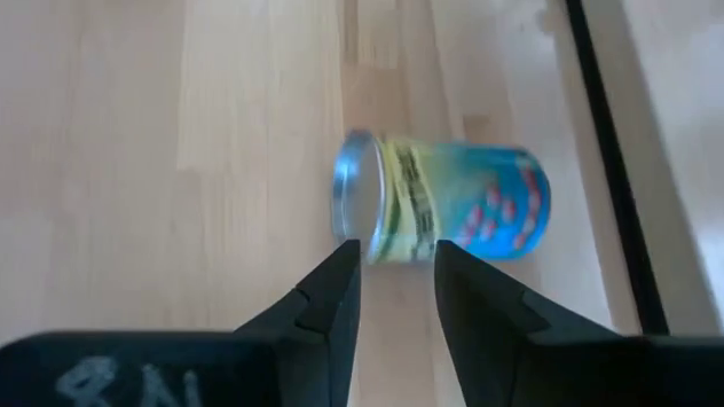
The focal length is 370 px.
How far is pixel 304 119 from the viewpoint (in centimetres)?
21.7

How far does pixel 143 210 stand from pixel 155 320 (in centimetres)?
5.1

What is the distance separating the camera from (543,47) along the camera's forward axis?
32.1cm

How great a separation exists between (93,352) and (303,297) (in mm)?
41

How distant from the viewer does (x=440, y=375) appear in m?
0.21

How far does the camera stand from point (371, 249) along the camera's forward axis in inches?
6.41

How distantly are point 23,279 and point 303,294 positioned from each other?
15.1 cm

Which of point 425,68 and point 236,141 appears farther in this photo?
point 425,68

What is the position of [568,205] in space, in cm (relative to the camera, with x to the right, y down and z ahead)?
(15.9, 0.2, 28.3)

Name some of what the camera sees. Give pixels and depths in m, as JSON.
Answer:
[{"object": "toppled blue can", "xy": [453, 203], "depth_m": 0.161}]

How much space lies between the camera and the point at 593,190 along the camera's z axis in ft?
0.98

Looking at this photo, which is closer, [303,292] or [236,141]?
[303,292]

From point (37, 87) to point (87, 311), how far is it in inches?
4.19

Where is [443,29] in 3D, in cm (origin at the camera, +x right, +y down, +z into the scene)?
(6.3, -13.4, 28.0)

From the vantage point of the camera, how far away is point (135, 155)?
178 mm

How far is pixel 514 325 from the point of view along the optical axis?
0.06m

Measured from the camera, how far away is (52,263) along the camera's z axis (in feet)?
0.51

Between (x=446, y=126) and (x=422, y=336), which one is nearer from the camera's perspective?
(x=422, y=336)
